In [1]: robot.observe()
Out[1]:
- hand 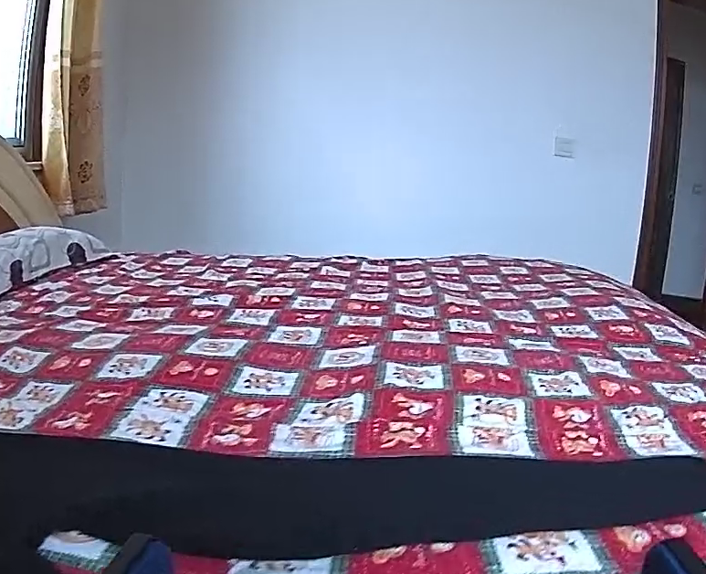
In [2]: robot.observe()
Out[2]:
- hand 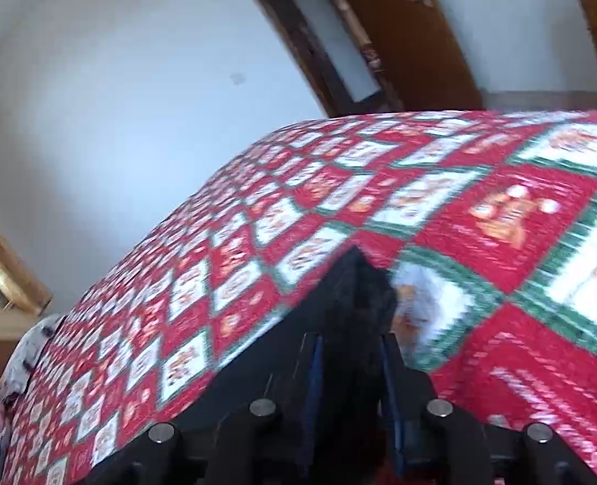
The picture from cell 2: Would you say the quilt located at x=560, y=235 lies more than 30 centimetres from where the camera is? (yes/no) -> No.
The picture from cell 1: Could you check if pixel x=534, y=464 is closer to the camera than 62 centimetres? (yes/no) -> Yes.
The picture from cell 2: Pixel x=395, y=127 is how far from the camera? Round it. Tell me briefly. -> The camera sees pixel x=395, y=127 at a depth of 59 centimetres.
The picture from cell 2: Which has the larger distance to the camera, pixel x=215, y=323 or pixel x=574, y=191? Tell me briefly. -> Comparing pixel x=215, y=323 with pixel x=574, y=191, the object at greater depth is pixel x=215, y=323.
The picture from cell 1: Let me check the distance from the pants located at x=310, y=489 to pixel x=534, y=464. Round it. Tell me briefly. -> The segment joining the pants located at x=310, y=489 and pixel x=534, y=464 has a length of 20 centimetres.
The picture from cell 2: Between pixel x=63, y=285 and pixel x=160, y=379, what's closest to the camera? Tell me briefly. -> Between pixel x=63, y=285 and pixel x=160, y=379, the lens is nearest to pixel x=160, y=379.
